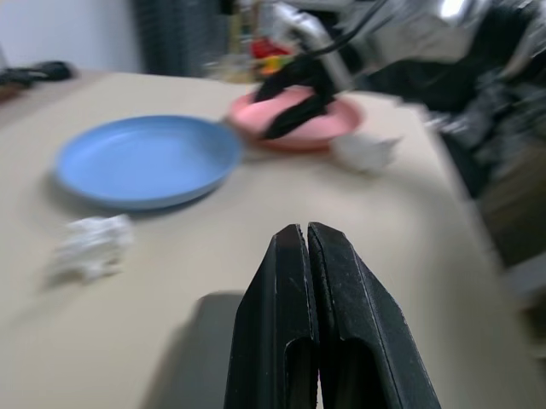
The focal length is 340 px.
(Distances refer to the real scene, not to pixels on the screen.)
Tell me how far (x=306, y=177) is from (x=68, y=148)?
0.856 ft

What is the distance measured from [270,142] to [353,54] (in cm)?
13.8

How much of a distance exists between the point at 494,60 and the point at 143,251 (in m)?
0.36

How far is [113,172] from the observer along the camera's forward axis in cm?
35.7

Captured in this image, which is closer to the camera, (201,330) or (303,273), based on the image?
(303,273)

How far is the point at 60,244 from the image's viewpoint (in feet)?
0.92

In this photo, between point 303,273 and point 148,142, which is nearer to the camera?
point 303,273

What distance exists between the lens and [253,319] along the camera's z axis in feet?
0.20

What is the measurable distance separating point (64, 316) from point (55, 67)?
58.2cm

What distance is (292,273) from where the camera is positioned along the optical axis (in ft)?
0.23

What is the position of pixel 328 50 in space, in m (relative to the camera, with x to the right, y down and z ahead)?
(0.060, -0.166, 0.356)

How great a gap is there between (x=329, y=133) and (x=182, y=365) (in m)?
0.38

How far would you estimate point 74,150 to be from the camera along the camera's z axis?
0.37 m

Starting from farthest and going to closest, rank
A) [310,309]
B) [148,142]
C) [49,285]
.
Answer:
[148,142]
[49,285]
[310,309]

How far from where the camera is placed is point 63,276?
25.4 centimetres

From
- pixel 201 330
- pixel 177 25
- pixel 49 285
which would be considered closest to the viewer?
pixel 201 330

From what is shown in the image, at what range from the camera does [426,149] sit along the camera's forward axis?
459 mm

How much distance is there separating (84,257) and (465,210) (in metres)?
0.36

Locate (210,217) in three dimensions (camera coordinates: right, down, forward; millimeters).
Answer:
(-58, 11, 317)

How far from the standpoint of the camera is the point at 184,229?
11.89 inches

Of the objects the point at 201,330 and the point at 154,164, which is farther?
the point at 154,164

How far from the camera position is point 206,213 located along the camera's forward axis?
0.32 metres

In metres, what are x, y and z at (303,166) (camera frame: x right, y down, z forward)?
(0.037, -0.047, 0.399)
